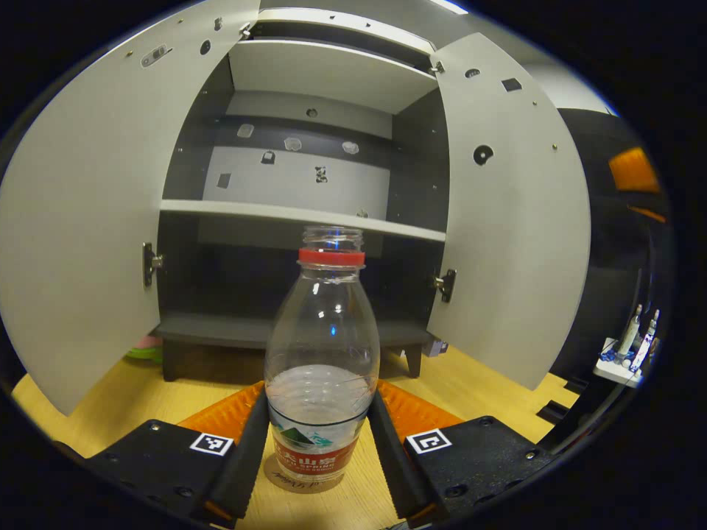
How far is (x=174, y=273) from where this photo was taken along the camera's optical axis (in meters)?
0.304

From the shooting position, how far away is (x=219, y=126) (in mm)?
410

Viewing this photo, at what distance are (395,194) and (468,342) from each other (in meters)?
0.435

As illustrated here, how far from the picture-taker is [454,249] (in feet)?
1.163

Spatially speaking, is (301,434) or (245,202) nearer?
(301,434)

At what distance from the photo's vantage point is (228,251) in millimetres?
464

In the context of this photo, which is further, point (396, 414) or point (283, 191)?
point (283, 191)

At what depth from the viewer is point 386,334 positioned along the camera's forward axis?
1.157 ft

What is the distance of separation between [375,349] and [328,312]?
0.103 ft

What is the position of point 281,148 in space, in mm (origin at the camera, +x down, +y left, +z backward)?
(-325, 164, -488)

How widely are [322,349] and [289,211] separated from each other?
9.12 inches

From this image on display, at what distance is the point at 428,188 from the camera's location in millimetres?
444

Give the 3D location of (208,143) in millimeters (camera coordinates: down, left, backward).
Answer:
(-312, 306, -381)

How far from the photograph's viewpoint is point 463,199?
33.8 cm

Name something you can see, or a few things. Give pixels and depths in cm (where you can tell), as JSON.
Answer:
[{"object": "clear plastic bottle", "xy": [322, 346]}, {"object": "small box", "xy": [434, 346], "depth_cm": 49.5}, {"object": "cabinet", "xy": [237, 285], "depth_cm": 47.5}, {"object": "wooden table", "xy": [129, 397]}]

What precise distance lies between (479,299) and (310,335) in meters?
0.286

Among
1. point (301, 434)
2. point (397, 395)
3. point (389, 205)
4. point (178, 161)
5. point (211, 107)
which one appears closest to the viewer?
point (301, 434)

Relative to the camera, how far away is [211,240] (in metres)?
0.444
